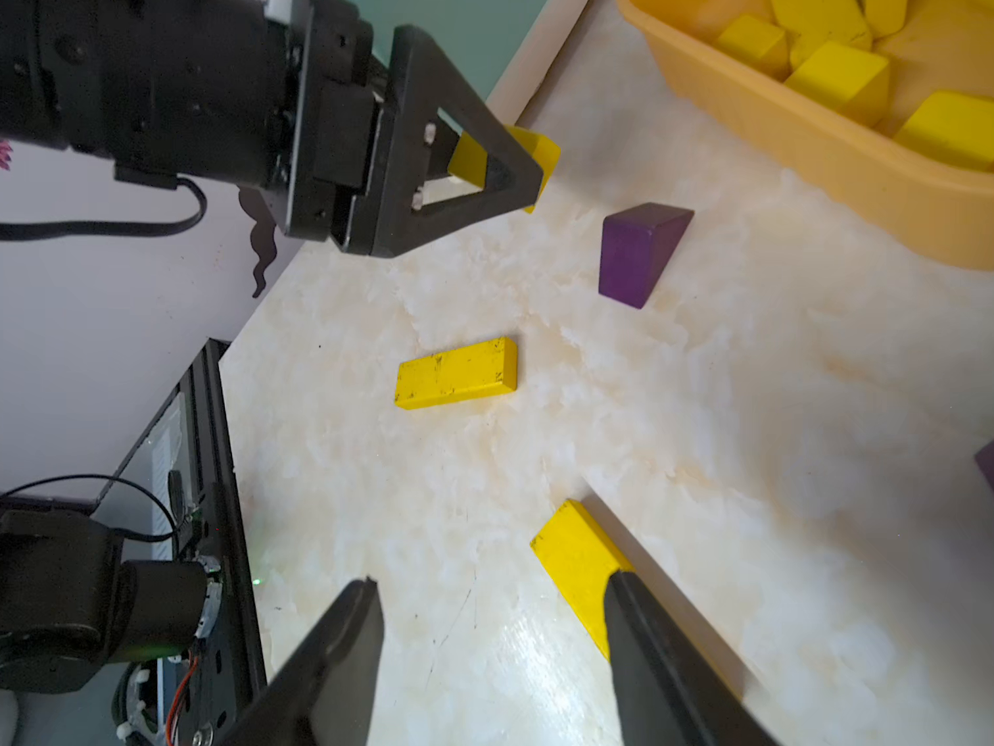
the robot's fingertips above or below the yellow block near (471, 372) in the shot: Below.
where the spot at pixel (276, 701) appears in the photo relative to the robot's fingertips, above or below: Below.
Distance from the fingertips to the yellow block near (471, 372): 0.182 m.
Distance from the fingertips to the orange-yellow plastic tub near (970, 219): 0.175 m.
